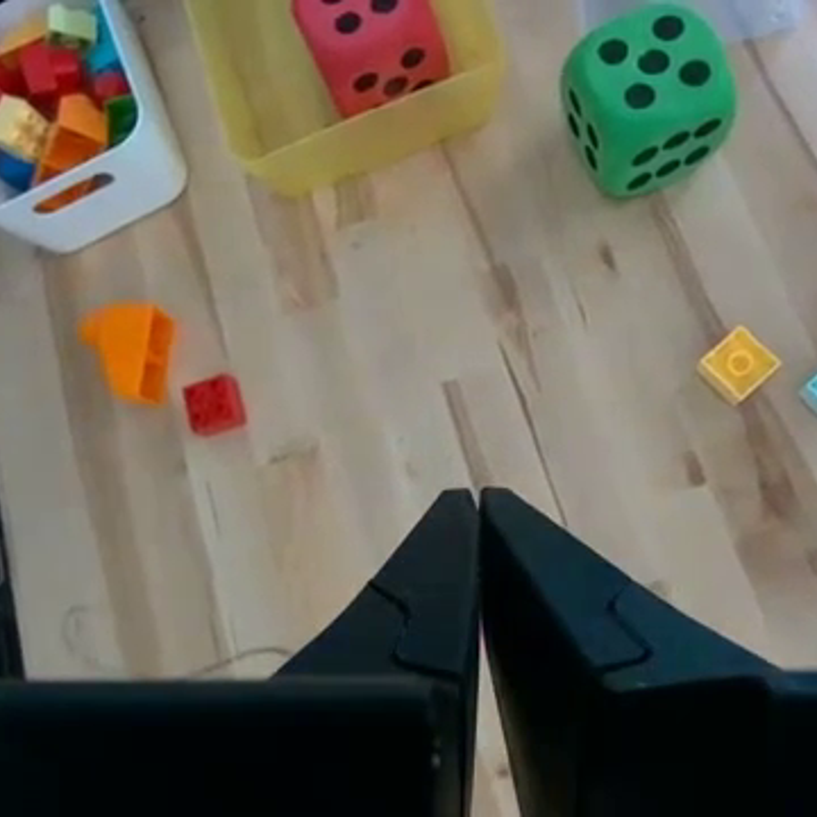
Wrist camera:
Shifting the yellow plastic block @ 17,132 which way, left or right in the camera view, would widen the horizontal gap between it and the green die @ 645,82?
left

Does nudging the yellow plastic block @ 17,132 toward the right edge of the picture mean closing in on the green die @ 645,82 sideways?
yes

